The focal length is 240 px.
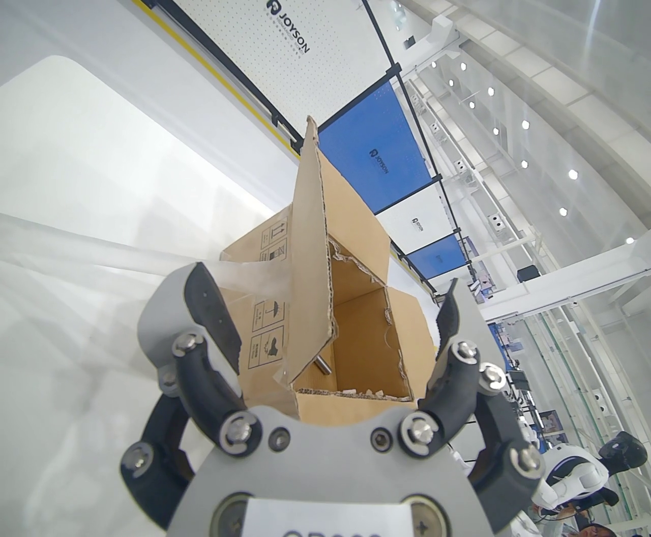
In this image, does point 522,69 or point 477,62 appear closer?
point 522,69

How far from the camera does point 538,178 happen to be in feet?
21.902

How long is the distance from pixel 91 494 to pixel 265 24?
2.406 metres

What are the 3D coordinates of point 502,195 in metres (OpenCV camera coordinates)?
(5.015, -2.179, 7.044)

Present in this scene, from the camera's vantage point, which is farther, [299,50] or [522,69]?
[522,69]

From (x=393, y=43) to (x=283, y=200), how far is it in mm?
7286

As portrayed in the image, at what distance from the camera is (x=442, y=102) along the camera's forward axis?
7654 mm

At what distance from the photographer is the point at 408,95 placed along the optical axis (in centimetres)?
211.7

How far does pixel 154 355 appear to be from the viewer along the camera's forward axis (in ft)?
0.266

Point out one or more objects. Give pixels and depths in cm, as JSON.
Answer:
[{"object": "box", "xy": [356, 314], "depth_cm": 55.9}]

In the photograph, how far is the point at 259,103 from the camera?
2.125 meters

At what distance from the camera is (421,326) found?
0.581m

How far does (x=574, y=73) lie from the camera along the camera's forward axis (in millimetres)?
5115

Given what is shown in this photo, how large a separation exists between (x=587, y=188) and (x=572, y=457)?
726.1 cm

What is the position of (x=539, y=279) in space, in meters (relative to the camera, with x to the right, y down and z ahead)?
(5.132, 0.292, 5.826)

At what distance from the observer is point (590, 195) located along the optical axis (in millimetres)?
5552

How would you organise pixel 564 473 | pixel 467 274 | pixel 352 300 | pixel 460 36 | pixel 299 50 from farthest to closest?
pixel 460 36
pixel 467 274
pixel 299 50
pixel 564 473
pixel 352 300

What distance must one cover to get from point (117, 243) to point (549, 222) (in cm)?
895.2
